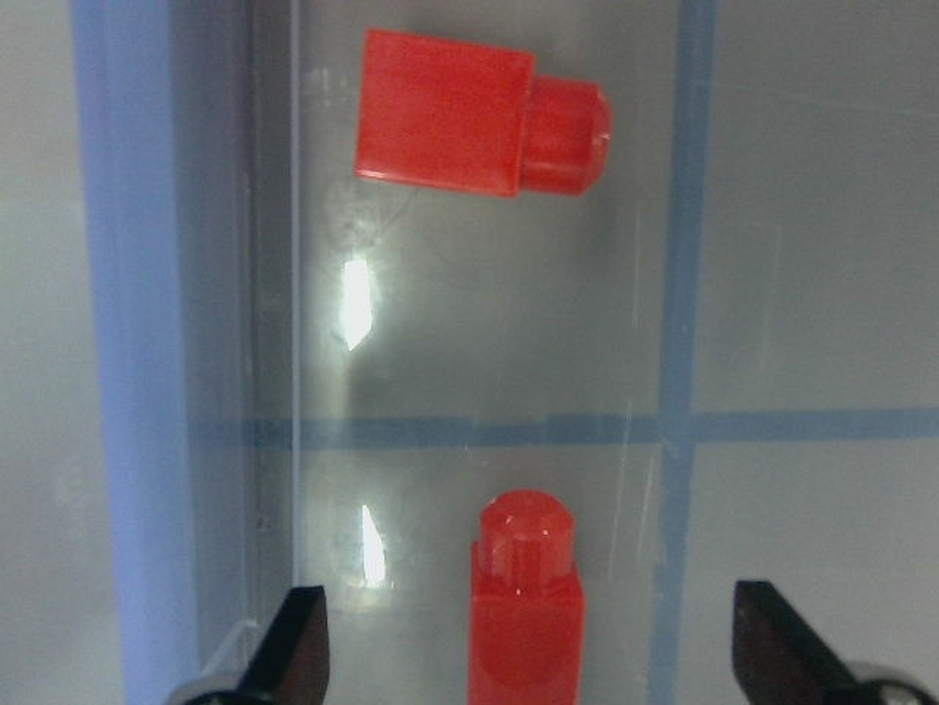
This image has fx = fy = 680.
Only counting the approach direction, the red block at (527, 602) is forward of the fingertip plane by 34 millimetres.
